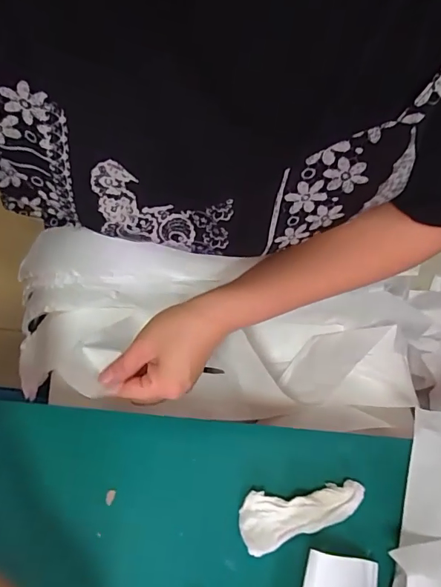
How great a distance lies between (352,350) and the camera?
0.484 m

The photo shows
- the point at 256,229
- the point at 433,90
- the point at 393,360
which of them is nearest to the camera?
the point at 433,90

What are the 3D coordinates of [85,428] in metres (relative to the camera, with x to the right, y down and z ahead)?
(-0.108, 0.108, 0.364)

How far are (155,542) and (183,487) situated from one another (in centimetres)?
4.3

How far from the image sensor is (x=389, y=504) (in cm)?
34.4

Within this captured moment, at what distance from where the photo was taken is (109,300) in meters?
0.484

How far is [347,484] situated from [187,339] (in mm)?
166

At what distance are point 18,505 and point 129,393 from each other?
0.367ft

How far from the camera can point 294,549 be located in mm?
339

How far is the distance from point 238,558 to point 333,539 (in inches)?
2.87

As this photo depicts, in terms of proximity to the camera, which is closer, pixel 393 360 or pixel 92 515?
pixel 92 515

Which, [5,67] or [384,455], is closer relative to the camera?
[5,67]

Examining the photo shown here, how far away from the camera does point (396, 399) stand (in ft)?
1.653

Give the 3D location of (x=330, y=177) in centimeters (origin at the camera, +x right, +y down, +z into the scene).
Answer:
(6.3, -6.7, 26.1)

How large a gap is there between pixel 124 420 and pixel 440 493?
0.250m

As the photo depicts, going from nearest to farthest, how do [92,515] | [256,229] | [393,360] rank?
[256,229]
[92,515]
[393,360]

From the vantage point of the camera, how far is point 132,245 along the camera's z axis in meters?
0.441

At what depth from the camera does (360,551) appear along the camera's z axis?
33.9 centimetres

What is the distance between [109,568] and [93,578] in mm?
12

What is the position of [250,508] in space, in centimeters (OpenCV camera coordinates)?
(2.3, 16.1, 34.1)

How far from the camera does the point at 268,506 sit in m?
0.340

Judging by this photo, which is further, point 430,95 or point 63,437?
point 63,437

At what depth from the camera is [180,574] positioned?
335mm
